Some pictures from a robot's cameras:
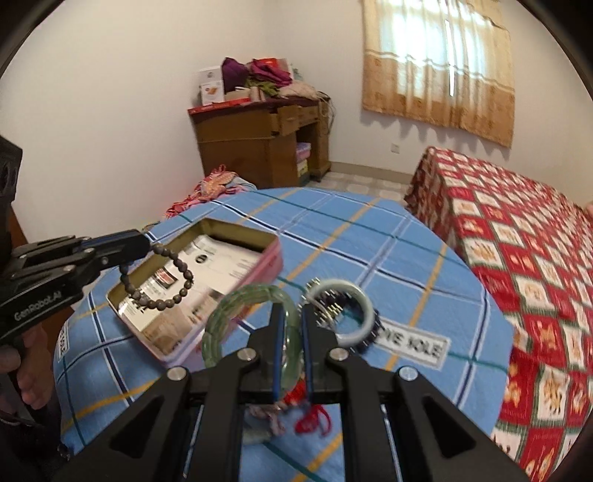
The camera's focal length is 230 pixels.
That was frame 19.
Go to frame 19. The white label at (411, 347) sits 19 cm from the camera.
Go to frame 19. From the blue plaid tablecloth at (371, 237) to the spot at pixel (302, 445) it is 28 cm.
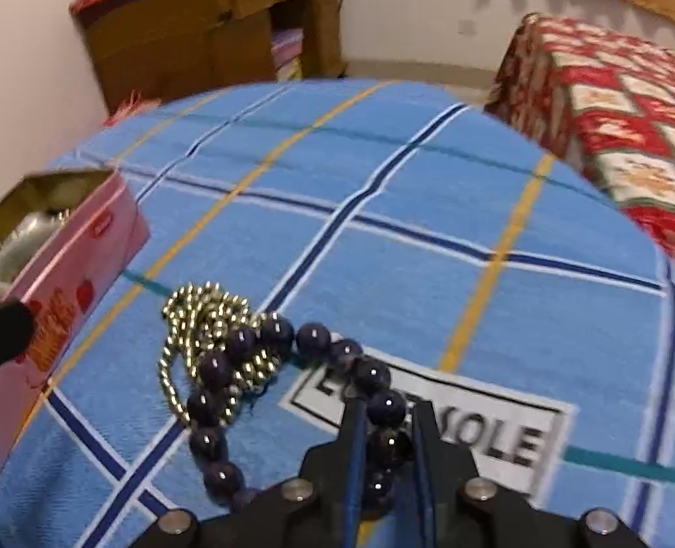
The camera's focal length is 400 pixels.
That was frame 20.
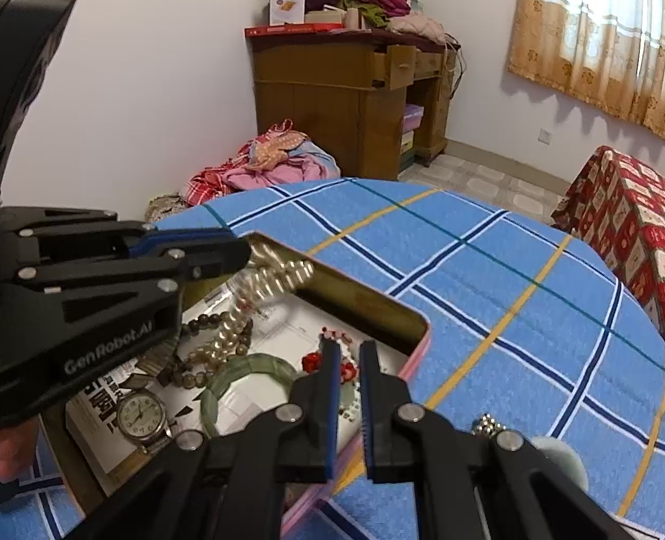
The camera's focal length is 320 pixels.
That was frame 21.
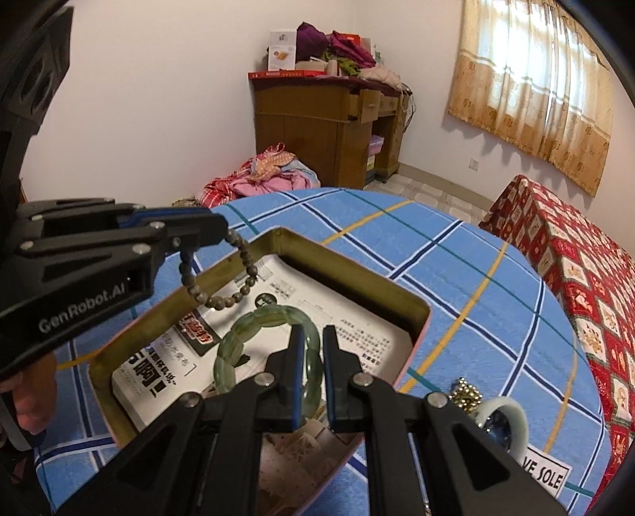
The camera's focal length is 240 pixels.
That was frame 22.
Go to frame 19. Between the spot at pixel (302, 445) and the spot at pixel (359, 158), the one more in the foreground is the spot at pixel (302, 445).
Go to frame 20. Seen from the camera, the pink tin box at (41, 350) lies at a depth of 16 cm.
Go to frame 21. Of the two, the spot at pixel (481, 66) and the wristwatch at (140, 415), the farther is the spot at pixel (481, 66).
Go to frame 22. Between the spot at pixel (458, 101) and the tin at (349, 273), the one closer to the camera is the tin at (349, 273).
